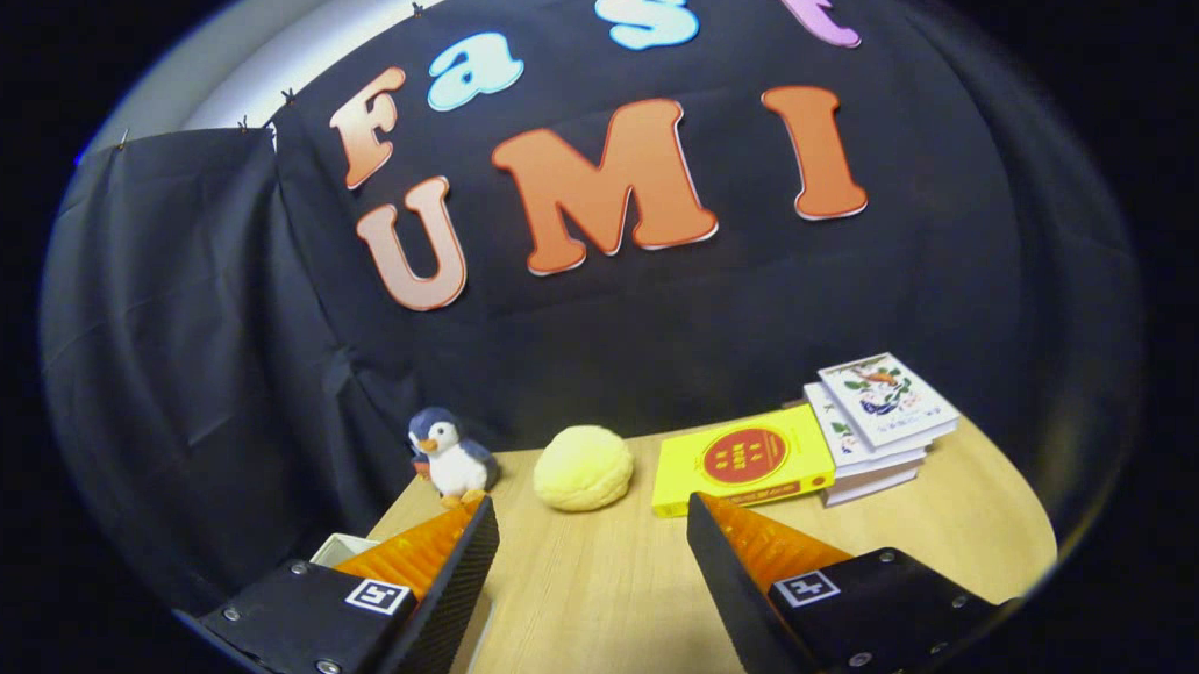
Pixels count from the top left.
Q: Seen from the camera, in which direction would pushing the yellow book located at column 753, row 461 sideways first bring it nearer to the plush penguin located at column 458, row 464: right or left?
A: left
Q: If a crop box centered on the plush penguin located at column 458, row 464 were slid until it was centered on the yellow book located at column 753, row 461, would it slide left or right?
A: right
